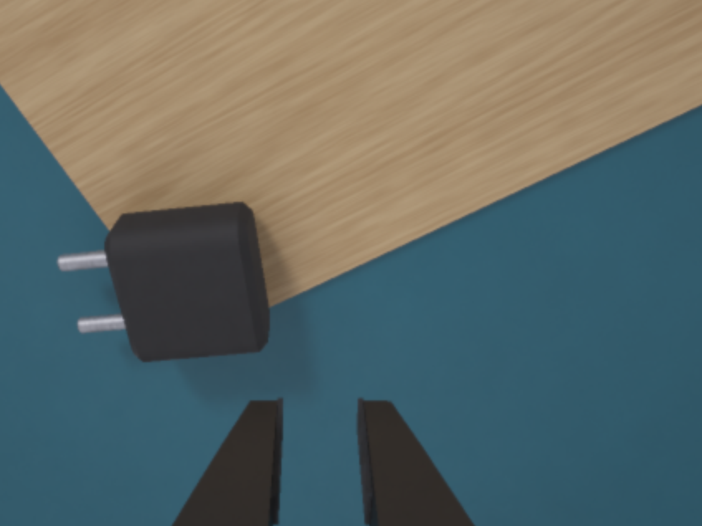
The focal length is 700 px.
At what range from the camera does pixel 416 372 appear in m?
0.210

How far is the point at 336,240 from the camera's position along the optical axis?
187 millimetres

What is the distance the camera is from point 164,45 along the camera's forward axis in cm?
16.2

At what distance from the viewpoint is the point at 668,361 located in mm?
211

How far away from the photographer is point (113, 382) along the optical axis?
0.208 meters

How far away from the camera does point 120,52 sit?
0.162 m

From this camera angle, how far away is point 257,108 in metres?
0.170

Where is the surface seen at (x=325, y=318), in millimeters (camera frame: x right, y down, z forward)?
(-8, 16, 200)

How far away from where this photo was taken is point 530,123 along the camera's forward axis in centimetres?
17.4

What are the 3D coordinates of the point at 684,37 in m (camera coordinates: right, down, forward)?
(0.077, -0.052, 0.167)

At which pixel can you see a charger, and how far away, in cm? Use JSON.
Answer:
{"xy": [182, 282], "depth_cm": 16.8}
